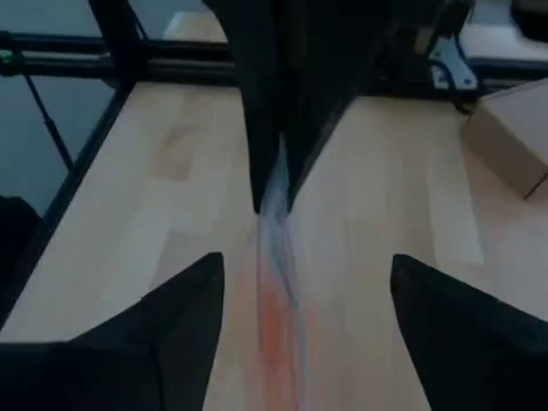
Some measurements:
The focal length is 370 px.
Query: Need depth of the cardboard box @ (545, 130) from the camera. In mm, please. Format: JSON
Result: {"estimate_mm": 366}
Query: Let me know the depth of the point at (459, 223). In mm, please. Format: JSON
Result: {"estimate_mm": 367}
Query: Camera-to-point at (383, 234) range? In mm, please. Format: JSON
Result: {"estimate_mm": 361}
